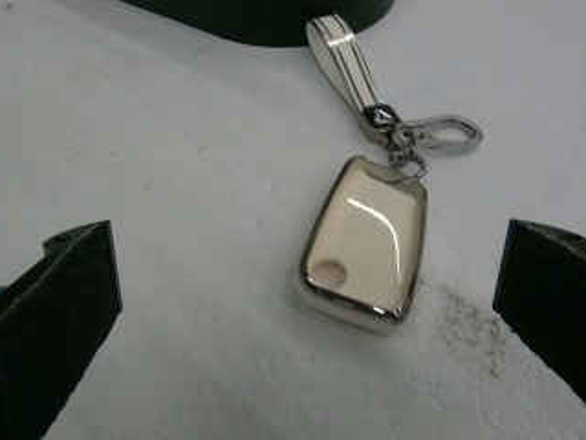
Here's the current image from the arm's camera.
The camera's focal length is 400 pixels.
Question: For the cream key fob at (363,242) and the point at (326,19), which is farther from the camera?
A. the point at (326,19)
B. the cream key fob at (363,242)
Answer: A

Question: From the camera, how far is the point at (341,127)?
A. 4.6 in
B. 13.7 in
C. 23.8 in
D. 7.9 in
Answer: D

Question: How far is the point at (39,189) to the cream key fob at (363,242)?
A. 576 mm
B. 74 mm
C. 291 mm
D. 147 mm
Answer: D

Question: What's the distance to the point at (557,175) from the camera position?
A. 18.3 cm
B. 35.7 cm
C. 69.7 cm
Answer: A

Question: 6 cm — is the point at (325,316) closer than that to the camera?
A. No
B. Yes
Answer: A

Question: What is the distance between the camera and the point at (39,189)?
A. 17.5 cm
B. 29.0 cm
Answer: A

